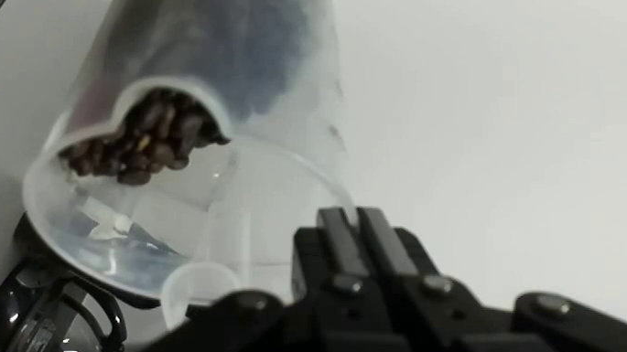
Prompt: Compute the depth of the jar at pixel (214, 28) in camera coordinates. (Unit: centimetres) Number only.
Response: 16.7

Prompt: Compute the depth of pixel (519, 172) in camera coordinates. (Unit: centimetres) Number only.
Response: 119.3

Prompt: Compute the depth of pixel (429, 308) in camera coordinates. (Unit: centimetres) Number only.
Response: 12.4

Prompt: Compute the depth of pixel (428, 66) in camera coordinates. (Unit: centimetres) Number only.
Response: 118.1

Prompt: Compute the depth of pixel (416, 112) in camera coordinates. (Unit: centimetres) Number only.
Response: 119.6

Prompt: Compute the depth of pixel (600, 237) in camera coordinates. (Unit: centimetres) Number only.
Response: 119.9

